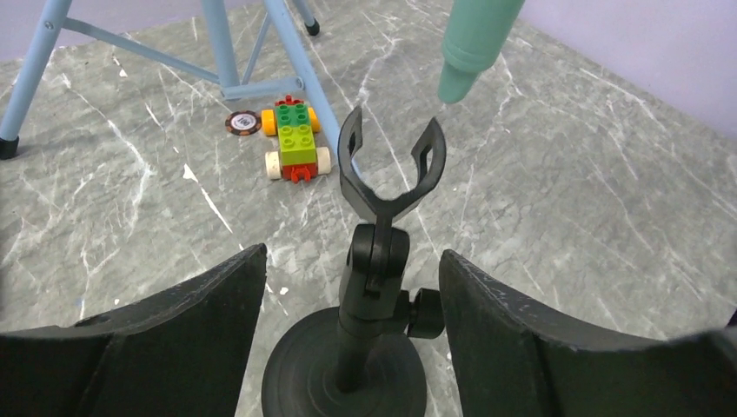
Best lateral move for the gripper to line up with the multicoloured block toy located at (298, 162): left.
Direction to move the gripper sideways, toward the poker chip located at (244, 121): left.
